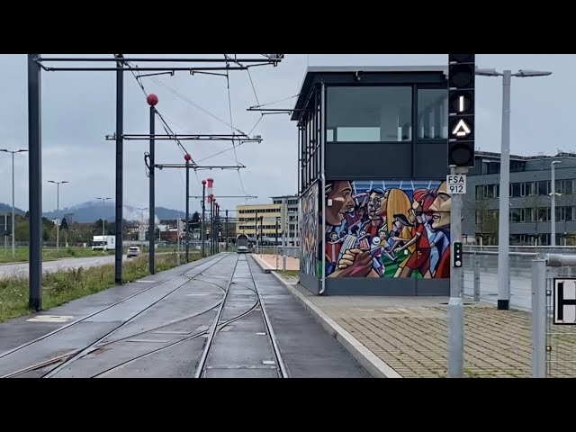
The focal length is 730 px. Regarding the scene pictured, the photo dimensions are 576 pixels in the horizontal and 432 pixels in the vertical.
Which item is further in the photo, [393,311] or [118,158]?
[118,158]

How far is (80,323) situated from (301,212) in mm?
13786

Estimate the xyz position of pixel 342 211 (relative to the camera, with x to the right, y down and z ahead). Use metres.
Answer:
(1.61, -0.12, 21.72)

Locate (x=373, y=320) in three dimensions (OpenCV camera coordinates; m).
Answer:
(1.79, 2.19, 15.33)

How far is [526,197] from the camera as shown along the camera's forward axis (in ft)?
176

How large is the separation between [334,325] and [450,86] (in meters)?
6.67

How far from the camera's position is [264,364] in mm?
10883

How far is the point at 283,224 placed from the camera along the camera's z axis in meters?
36.8

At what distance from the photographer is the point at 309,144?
86.7ft

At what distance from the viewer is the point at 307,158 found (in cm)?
2711

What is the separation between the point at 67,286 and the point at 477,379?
19.1 metres

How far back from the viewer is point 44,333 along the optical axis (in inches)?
569

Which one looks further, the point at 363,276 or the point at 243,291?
the point at 243,291

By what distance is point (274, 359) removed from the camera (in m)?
11.4

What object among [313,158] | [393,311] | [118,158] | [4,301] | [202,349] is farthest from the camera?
[118,158]

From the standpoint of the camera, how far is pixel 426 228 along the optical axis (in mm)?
21703

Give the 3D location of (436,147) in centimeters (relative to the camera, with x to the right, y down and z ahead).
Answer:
(441, -204, 2177)

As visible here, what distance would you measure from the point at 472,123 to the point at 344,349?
4855 mm

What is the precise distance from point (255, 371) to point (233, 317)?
298 inches

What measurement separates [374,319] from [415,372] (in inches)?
245

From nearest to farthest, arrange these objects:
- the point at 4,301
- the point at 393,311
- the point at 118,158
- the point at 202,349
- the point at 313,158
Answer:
the point at 202,349 < the point at 393,311 < the point at 4,301 < the point at 313,158 < the point at 118,158

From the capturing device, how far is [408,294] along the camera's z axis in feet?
71.5

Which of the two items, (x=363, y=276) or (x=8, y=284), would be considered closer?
(x=363, y=276)
